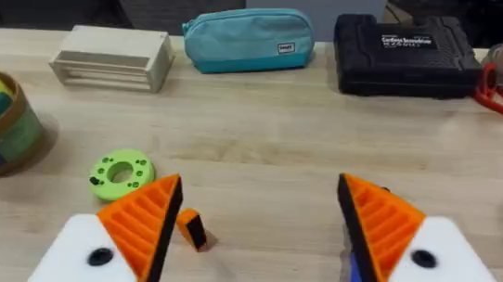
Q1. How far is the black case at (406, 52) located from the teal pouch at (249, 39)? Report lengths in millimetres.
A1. Roughly 269 millimetres in a straight line.

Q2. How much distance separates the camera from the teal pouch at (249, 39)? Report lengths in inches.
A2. Somewhere near 23.8 inches.

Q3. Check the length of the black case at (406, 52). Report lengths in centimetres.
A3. Estimated 22.8 centimetres.

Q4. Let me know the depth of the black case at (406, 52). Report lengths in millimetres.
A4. 571 millimetres.

